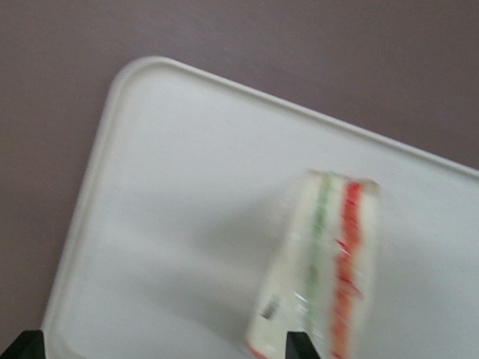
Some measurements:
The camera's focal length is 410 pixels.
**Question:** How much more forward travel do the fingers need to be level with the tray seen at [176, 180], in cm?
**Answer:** 15.0 cm

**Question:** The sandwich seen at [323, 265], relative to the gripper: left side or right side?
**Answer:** Right

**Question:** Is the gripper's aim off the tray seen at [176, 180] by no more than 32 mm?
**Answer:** No

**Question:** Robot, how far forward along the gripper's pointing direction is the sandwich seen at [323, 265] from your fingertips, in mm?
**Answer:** 136 mm

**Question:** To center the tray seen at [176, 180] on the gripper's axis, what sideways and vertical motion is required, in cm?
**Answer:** Left 0.4 cm, up 4.8 cm

